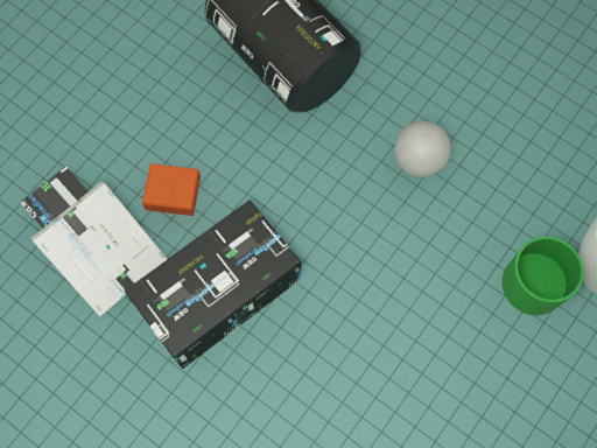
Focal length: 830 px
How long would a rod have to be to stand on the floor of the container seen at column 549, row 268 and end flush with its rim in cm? about 3 centimeters
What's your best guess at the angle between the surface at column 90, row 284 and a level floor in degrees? about 34 degrees
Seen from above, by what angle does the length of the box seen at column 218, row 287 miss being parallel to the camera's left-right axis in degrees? about 38 degrees
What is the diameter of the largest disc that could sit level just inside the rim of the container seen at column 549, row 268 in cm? about 4 centimeters
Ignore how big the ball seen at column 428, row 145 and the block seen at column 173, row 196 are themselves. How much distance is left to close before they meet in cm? about 15 centimeters
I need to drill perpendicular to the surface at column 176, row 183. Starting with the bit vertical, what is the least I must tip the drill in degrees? about 0 degrees
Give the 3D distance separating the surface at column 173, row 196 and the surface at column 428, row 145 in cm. about 19 centimeters
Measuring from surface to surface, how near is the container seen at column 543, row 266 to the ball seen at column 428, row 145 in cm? about 8 centimeters
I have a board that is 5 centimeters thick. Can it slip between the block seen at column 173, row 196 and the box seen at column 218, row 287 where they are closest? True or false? false
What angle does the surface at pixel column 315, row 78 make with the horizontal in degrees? about 89 degrees
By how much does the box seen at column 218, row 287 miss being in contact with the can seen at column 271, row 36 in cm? about 8 centimeters
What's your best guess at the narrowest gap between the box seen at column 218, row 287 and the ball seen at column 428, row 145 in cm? about 11 centimeters
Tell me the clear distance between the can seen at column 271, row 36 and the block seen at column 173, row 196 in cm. about 8 centimeters
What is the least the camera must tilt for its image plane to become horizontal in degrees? about 19 degrees
